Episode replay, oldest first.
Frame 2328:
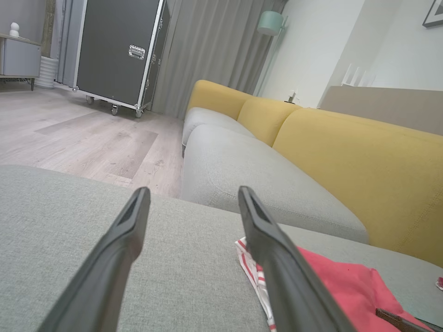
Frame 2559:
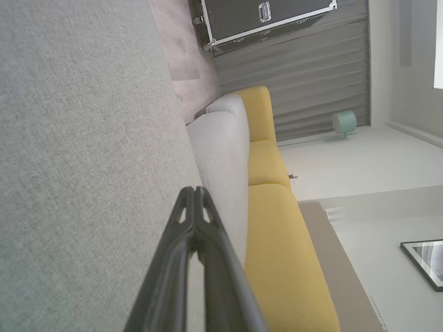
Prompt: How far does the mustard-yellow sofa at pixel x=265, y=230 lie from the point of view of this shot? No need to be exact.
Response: Roughly 124 centimeters from the viewpoint.

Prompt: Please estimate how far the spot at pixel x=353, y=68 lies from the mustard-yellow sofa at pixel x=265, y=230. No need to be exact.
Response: Approximately 310 centimeters.

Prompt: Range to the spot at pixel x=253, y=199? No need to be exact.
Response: 158 centimeters, roughly.

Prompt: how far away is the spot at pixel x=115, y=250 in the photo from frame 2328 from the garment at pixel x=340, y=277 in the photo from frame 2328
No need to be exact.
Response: ~29 centimeters

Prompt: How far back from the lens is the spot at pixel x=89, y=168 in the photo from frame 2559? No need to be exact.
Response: The spot at pixel x=89, y=168 in the photo from frame 2559 sits about 14 centimeters away.

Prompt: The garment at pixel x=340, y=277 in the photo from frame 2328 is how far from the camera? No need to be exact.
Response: 27 centimeters, roughly.

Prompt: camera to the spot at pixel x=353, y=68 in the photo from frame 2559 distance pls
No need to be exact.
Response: About 333 centimeters from the camera.

